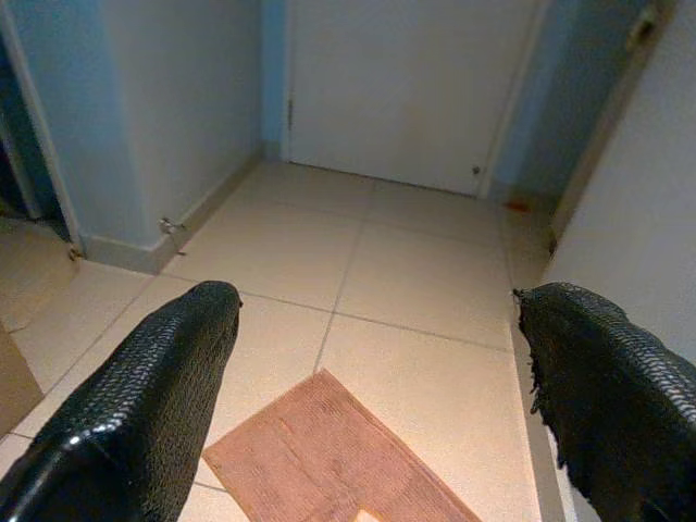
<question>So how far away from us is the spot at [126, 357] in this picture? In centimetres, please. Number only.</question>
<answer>6.5</answer>
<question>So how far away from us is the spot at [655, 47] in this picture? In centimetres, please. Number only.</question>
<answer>108.0</answer>
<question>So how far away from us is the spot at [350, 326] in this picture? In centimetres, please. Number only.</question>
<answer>116.1</answer>
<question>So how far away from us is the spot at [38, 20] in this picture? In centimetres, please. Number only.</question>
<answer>92.0</answer>
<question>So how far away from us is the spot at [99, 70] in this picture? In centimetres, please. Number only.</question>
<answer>95.5</answer>
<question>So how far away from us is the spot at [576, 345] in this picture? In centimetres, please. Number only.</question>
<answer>7.9</answer>
